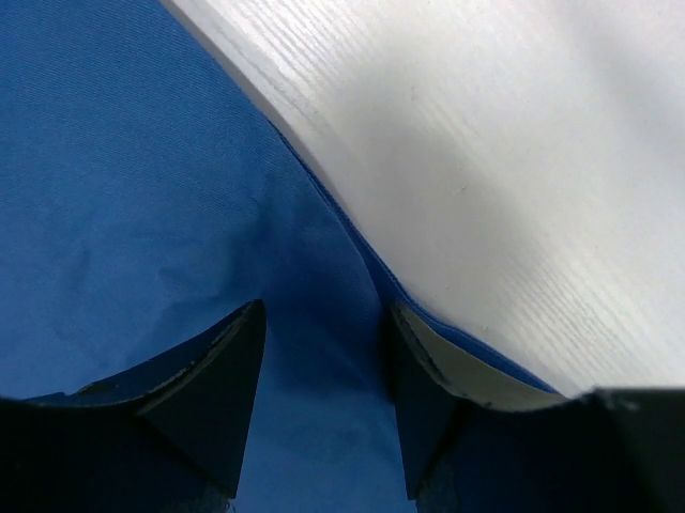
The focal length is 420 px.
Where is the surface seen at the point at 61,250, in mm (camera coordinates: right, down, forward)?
(-102, -4, 152)

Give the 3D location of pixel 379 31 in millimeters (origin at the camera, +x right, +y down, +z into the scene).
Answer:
(12, -68, 124)

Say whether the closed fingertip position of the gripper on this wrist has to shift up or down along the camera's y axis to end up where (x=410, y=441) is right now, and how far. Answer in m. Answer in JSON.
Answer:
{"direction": "down", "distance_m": 0.027}

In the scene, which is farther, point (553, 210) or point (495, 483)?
point (553, 210)

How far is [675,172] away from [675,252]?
0.092 feet

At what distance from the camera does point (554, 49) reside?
0.404ft

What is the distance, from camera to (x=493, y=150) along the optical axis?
0.439 feet

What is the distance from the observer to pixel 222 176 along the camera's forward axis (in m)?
0.138

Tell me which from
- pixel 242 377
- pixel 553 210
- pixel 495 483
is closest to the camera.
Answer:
pixel 495 483

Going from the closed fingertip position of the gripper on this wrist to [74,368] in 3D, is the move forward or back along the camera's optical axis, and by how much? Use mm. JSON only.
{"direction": "forward", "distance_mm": 19}

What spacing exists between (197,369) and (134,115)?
3.62 inches

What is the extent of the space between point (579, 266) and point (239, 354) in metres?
0.117

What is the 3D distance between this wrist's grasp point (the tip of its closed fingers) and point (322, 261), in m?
0.018

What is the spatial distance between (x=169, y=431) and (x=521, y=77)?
131mm

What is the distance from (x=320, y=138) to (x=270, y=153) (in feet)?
0.055

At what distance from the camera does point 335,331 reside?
0.497 feet

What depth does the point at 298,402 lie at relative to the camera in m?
0.161

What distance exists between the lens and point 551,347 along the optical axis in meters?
0.157

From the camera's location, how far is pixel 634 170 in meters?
0.134

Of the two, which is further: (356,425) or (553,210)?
(356,425)

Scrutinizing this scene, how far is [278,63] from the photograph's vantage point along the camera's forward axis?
0.422 ft

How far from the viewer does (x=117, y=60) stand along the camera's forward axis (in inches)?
5.11

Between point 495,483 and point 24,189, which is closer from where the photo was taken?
point 495,483

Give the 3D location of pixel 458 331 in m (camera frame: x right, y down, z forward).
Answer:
(0.043, 0.026, 0.154)

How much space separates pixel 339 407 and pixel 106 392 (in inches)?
4.14

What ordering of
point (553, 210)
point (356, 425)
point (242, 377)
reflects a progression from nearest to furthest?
point (242, 377) < point (553, 210) < point (356, 425)

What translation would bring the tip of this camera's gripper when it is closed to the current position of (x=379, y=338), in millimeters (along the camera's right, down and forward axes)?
(19, 10, 1)
